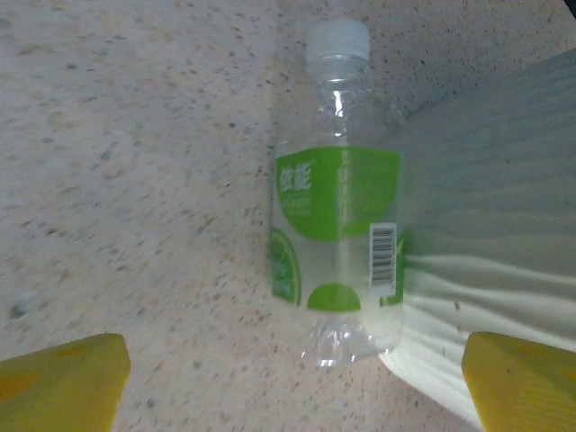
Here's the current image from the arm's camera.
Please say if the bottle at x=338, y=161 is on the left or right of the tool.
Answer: Right
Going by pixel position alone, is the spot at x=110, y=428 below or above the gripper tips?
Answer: Below
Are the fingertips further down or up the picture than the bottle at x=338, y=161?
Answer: Down
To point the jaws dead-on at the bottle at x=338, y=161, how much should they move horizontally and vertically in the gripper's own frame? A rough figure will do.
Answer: 0.02 meters to the right, 0.03 meters up
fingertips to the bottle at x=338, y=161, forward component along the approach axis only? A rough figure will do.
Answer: About 0.08 meters
